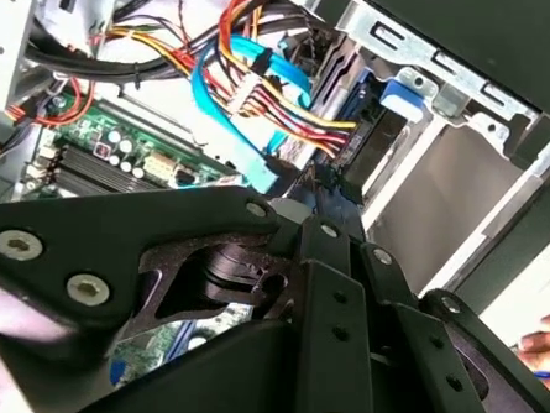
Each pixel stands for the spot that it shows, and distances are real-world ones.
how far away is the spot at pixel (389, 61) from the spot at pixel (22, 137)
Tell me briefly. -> Just about 272 mm.
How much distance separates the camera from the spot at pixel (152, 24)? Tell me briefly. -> Its depth is about 314 mm.
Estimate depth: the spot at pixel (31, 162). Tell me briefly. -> The camera is 358 mm from the spot at pixel (31, 162).
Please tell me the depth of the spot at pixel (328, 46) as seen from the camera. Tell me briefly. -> Around 299 mm.
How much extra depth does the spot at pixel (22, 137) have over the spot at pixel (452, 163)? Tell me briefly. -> 51 mm behind.
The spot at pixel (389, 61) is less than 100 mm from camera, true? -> Nope
